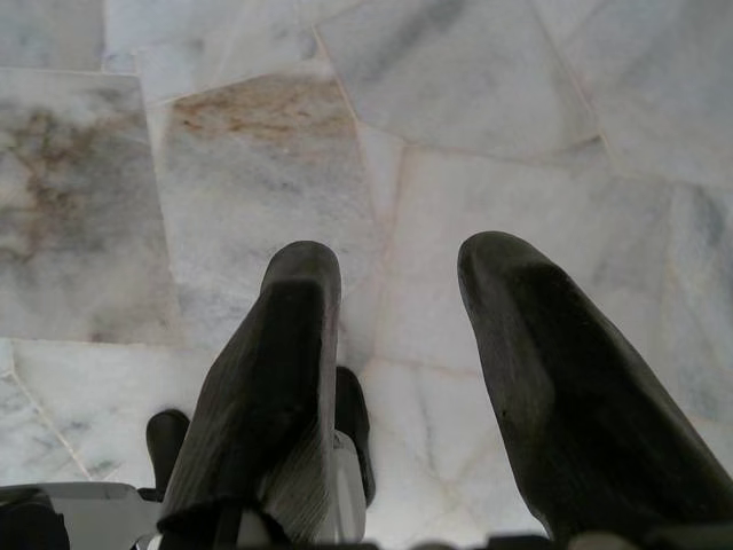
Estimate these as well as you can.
What distance separates the spot at pixel (x=510, y=60) from the camera in inches? Tell me briefly.
Answer: Roughly 27.0 inches.
Find the depth of the spot at pixel (x=695, y=267). Measure in inches. Tell me briefly.
Answer: About 25.3 inches from the camera.
How far away from the viewer does the spot at pixel (x=707, y=394) sit in inches? Tell me briefly.
Answer: The camera is 24.8 inches from the spot at pixel (x=707, y=394).
Now find how far the spot at pixel (x=695, y=267) is from the spot at pixel (x=510, y=60). Measure in inches. Tell me briefly.
Answer: 15.7 inches or so.
Estimate depth: the spot at pixel (x=720, y=386). Measure in inches. Tell me briefly.
Answer: It's about 24.7 inches away.
Say the depth of the spot at pixel (x=427, y=501). Measure in inches. Tell me briefly.
Answer: It's about 25.1 inches away.
what is distance of the spot at pixel (x=720, y=306) to the camera
Measure in inches. Tell me briefly.
Answer: 25.1 inches, roughly.
If I drew a straight line from the spot at pixel (x=427, y=501) to the spot at pixel (x=720, y=306), how long would it be in inches? Tell me briefly.
Answer: I'd say 19.2 inches.
